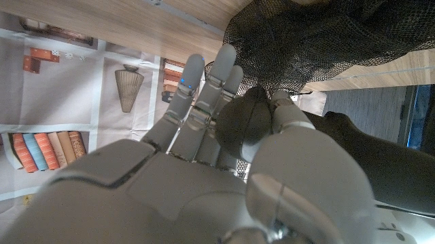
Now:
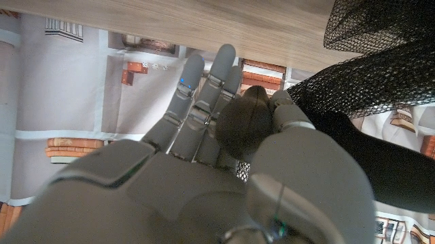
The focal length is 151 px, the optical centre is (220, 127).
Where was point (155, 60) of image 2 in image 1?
[69, 49]
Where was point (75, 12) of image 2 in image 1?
out of view
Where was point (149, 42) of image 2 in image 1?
[59, 30]
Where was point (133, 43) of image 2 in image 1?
[36, 28]
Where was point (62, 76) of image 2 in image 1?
out of view
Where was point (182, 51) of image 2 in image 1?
[101, 44]
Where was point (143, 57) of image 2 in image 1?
[52, 44]
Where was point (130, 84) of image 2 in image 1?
[37, 72]
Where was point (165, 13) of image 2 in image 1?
[80, 14]
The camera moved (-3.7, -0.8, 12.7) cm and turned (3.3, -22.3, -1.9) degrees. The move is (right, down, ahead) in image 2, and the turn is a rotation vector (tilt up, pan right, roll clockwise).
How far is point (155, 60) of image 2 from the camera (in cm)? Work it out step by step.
In image 1: (69, 49)
Lens distortion: small, but non-square pixels can throw off triangulation
Depth ≈ 40.2 cm
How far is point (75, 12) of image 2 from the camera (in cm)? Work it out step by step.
In image 1: out of view, so can't triangulate
Depth ≈ 29.2 cm
